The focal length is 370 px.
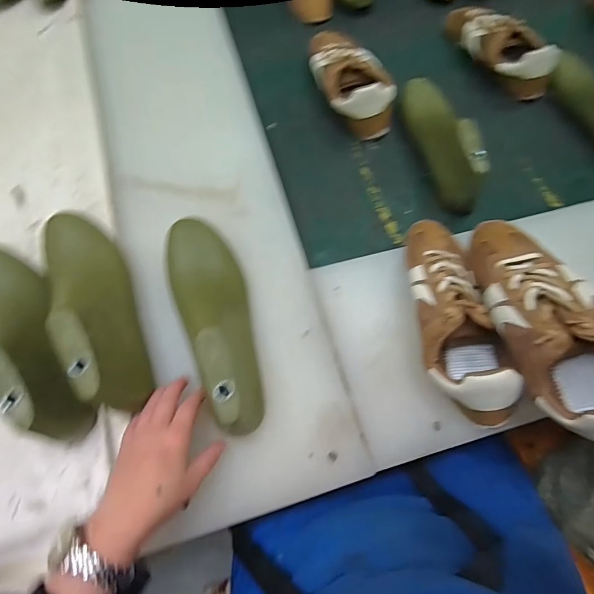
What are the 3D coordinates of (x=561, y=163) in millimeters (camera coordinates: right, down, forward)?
(476, -241, 672)

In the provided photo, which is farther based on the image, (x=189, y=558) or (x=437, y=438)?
(x=189, y=558)

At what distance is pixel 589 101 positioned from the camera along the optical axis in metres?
0.61

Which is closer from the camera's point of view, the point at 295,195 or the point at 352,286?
the point at 352,286

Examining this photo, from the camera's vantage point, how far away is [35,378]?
0.35 metres

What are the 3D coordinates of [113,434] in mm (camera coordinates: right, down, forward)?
(-192, 144, 391)

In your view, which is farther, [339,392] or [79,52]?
[79,52]

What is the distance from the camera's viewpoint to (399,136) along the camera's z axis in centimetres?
62.8

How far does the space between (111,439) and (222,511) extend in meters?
0.14

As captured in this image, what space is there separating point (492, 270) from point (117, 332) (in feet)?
1.28

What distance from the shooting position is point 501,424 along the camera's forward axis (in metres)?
0.38

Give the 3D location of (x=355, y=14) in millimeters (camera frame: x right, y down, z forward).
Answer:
(117, -565, 747)

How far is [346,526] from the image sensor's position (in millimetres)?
382

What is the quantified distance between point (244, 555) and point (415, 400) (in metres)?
0.25

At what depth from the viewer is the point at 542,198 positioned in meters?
0.58

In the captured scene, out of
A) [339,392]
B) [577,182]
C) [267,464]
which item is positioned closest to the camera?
[267,464]

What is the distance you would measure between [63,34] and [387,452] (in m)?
0.84

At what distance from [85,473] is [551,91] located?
2.937 ft

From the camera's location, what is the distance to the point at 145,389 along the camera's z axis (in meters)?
0.39

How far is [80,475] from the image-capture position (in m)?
0.37

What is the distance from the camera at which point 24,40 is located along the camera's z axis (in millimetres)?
652

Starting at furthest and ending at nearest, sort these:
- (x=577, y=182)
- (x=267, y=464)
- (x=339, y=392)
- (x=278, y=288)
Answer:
1. (x=577, y=182)
2. (x=278, y=288)
3. (x=339, y=392)
4. (x=267, y=464)

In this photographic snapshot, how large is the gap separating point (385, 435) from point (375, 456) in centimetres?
2.5
